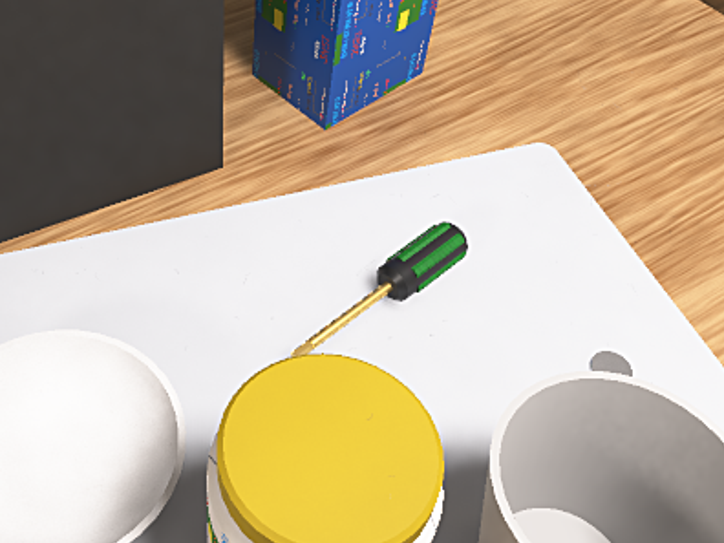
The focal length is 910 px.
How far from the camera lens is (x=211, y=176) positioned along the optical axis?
48.5 centimetres

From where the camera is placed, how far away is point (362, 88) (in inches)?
20.45

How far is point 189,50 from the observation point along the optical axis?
41.6 centimetres

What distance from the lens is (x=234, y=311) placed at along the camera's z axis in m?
0.430

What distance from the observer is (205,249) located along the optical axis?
45.2 centimetres

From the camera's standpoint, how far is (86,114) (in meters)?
0.408

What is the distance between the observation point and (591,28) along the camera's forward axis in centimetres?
60.8
